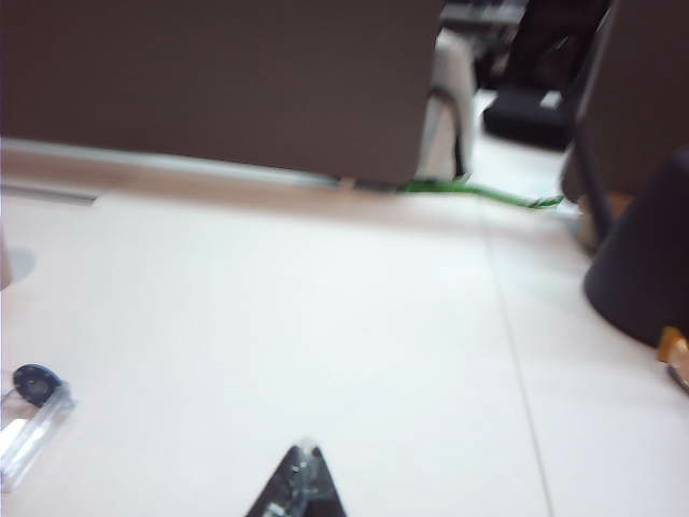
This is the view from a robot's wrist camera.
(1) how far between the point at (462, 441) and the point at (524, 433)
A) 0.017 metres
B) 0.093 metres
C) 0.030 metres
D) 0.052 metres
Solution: D
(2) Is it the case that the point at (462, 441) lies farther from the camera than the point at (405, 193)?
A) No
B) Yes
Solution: A
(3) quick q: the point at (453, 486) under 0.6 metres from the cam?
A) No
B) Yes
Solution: B
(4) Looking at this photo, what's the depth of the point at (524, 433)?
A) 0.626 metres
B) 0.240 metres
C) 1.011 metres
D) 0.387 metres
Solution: D
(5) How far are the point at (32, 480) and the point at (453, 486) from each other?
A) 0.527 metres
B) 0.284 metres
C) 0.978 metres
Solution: B
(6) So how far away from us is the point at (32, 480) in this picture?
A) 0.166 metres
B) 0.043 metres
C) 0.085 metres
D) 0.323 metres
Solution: D
